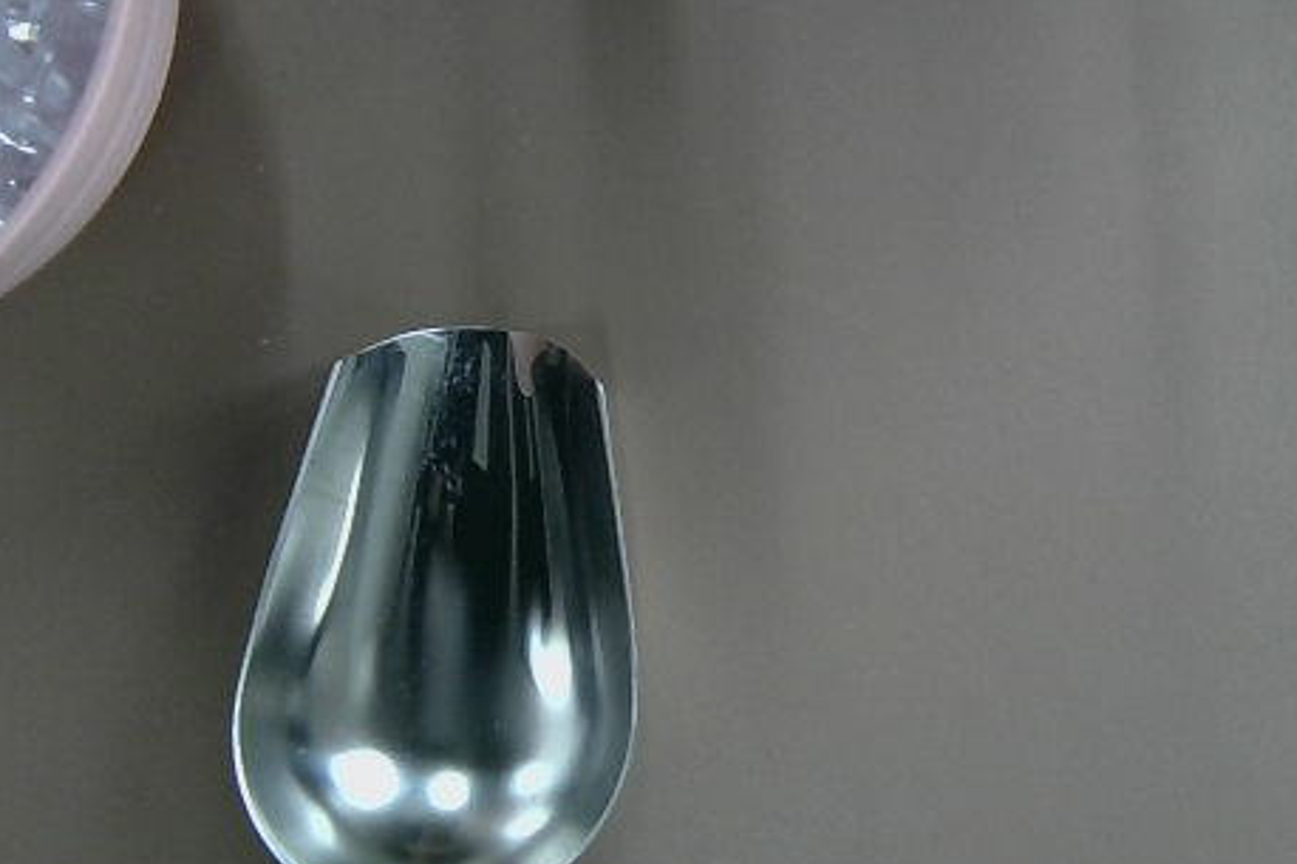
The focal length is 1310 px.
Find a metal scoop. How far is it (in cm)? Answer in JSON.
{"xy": [437, 684], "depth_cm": 33.3}
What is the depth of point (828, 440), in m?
0.370
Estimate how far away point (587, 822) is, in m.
0.326
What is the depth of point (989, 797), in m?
0.374
